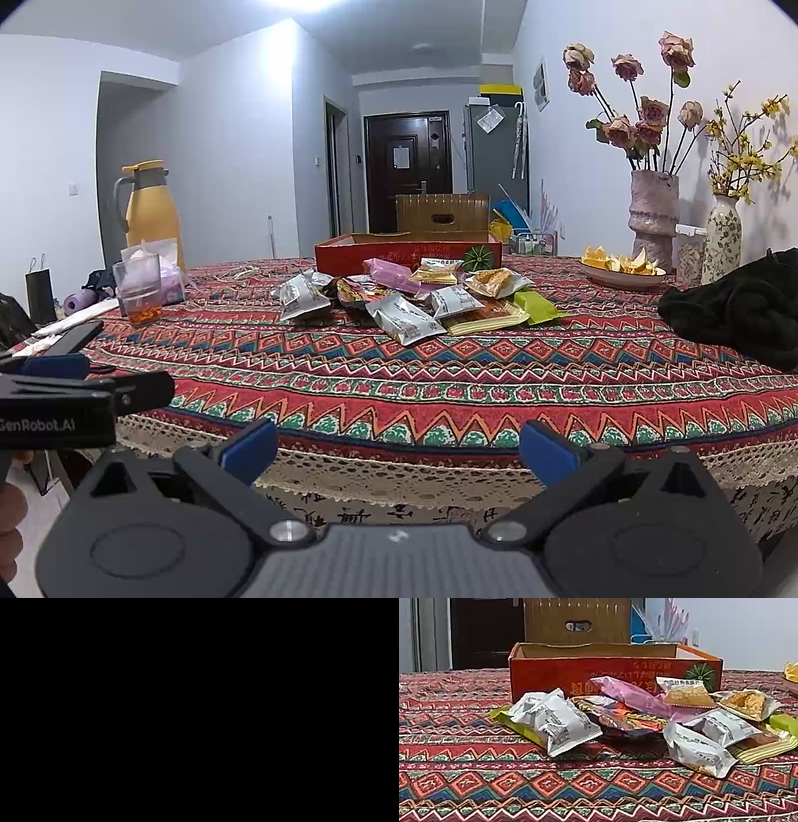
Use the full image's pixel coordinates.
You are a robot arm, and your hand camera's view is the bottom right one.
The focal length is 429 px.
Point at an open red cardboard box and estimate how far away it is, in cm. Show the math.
Position in the image: (614, 665)
Edges: (509, 672), (723, 660)
Size in pixels = sqrt((723 - 509)^2 + (672 - 660)^2) = 214 px
True size ≈ 32.7 cm
Distance = focal length * true size / size in pixels = 429 * 32.7 / 214 = 65.6 cm
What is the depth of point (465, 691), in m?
0.717
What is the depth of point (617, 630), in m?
1.520
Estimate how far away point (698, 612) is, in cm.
212.1
